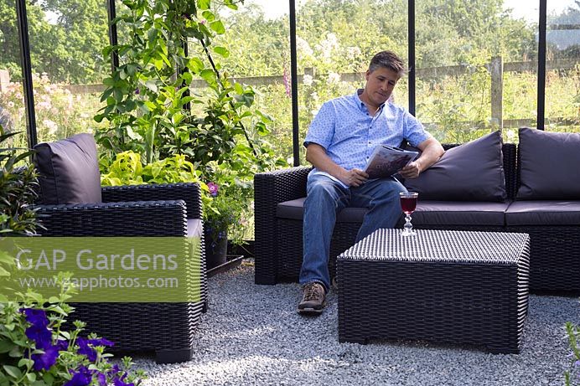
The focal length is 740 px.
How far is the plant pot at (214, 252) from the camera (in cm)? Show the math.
Endpoints: (211, 230), (212, 268)
Actual span: about 21.8 cm
Span in pixels = sqrt((212 - 211)^2 + (268 - 230)^2) = 38 px
Depth = focal length * actual span / span in pixels = 740 * 21.8 / 38 = 424.5 cm
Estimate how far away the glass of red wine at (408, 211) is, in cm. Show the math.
Endpoints: (408, 191), (406, 236)
Actual span: about 18.4 cm
Span in pixels = sqrt((408 - 406)^2 + (236 - 191)^2) = 45 px
Depth = focal length * actual span / span in pixels = 740 * 18.4 / 45 = 302.6 cm
